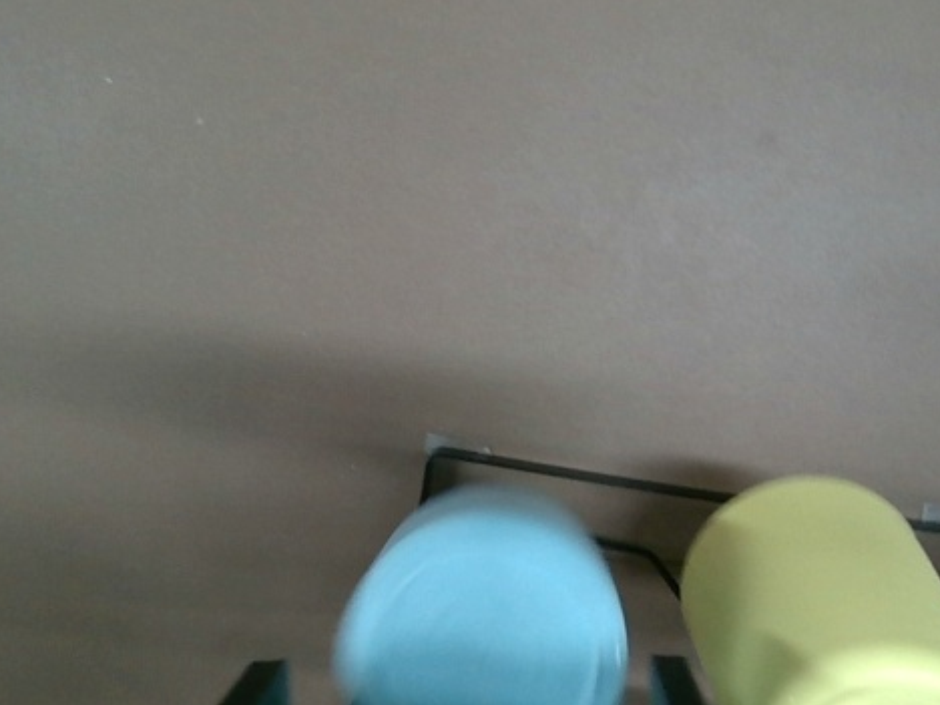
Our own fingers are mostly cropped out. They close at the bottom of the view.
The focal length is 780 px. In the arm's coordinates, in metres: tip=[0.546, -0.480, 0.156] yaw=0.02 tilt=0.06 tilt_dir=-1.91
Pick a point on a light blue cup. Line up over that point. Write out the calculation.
Light blue cup: at (481, 643)
Spot straight below the gripper: (480, 633)
Offset right in the picture: about 0.000 m
Offset up in the picture: about -0.002 m
Picture right, in the arm's axes = (cos(yaw), sin(yaw)) = (cos(0.02), sin(0.02)) = (1.000, 0.020)
Picture up, in the arm's axes = (-sin(yaw), cos(yaw)) = (-0.020, 1.000)
Move = offset right * picture right + offset up * picture up = 0.000 * (1.000, 0.020) + (-0.002) * (-0.020, 1.000) = (0.000, -0.002) m
Goal = tip + move = (0.546, -0.480) + (0.000, -0.002) = (0.546, -0.482) m
Distance to move = sqrt(0.000^2 + (-0.002)^2) = 0.002 m
Lined up to begin with (within 0.02 m)? 0.002 < 0.02, so yes
